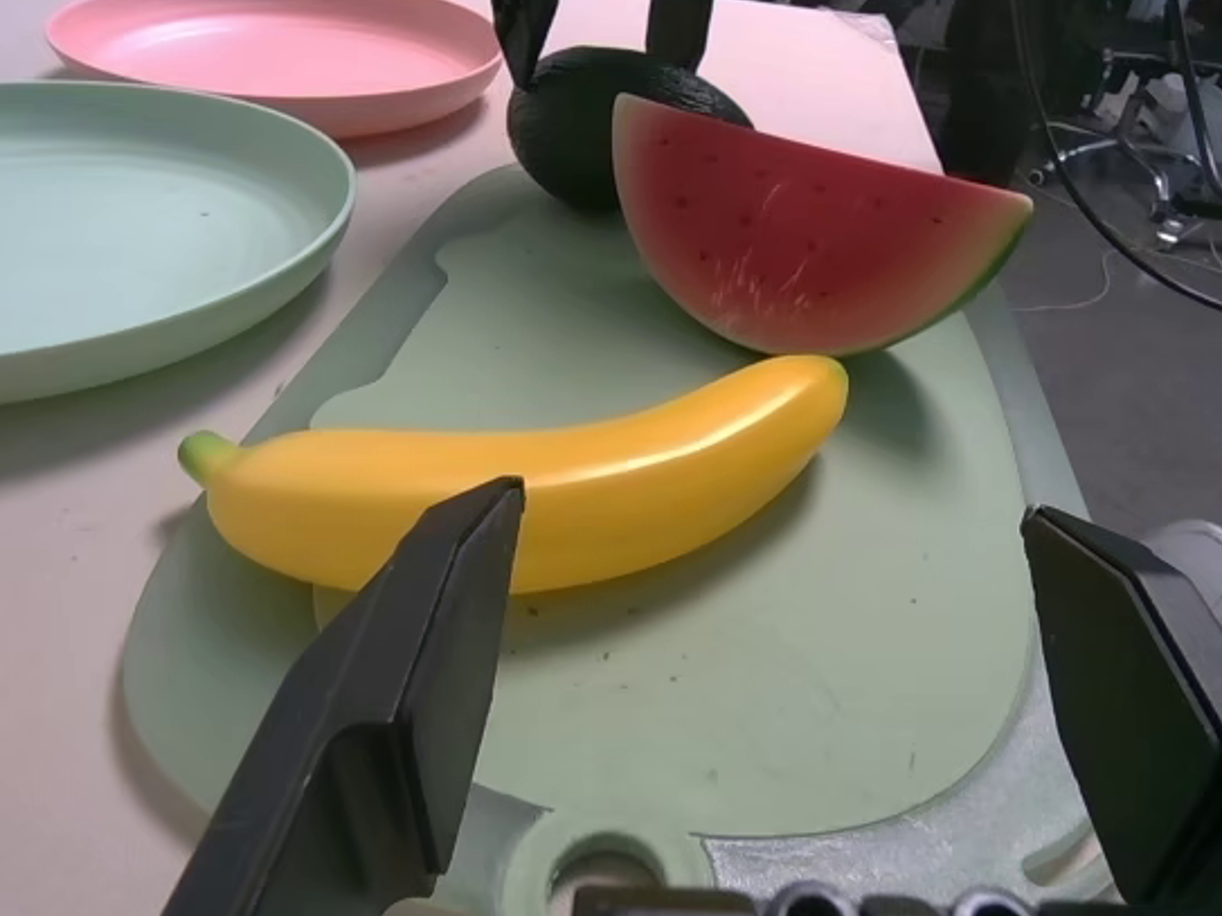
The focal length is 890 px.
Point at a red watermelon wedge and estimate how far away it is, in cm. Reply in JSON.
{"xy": [793, 246], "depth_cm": 26.6}
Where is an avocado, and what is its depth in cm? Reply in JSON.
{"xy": [556, 122], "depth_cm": 32.7}
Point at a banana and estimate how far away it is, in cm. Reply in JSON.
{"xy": [626, 494], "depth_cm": 18.6}
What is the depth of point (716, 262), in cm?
27.8
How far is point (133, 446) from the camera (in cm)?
22.9
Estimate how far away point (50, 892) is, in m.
0.143
